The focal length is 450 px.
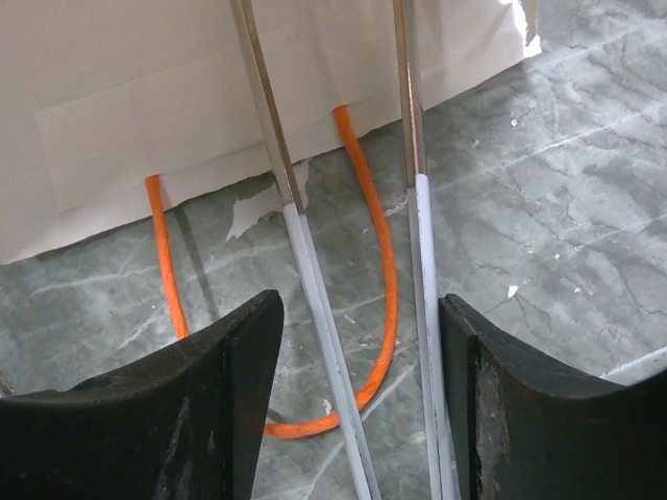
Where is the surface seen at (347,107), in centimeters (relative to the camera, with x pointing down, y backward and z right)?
(-5.2, -16.6, 0.5)

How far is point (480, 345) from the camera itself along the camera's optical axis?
0.09 metres

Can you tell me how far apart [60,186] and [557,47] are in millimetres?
195

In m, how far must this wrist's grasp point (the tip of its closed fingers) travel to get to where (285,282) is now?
0.03

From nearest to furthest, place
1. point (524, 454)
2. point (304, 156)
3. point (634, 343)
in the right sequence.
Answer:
point (524, 454)
point (634, 343)
point (304, 156)

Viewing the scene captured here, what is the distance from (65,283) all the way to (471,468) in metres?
0.16

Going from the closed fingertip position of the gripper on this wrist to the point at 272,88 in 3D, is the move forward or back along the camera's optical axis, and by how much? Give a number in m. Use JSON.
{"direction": "forward", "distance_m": 0.023}

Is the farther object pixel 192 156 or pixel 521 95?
pixel 192 156

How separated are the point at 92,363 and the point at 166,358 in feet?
0.33

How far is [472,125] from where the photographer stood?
6.12 inches

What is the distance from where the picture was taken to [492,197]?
0.497 feet

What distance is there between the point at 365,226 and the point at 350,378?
53 millimetres

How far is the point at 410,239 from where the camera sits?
0.16 metres

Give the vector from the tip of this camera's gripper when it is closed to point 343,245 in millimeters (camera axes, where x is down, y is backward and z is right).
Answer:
(-20, -12, -5)

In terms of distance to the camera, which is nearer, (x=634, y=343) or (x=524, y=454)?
(x=524, y=454)

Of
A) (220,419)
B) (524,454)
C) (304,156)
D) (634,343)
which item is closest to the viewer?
(524,454)

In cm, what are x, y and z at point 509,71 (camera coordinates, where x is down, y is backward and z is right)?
(-6.3, -15.4, 6.2)

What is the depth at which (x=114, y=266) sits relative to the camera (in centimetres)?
17.9

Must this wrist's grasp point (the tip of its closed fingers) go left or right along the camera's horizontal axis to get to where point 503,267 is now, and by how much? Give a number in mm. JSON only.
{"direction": "right", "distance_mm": 49}

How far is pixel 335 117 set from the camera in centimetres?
16.6

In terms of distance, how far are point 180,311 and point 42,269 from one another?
0.202 feet

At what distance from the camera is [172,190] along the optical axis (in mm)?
177

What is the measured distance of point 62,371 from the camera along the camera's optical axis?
0.589 ft

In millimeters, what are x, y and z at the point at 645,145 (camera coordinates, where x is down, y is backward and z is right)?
(-35, -142, 105)

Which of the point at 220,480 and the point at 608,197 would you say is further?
the point at 608,197

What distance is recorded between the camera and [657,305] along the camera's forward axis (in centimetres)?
13.7

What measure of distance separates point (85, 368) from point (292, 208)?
0.322ft
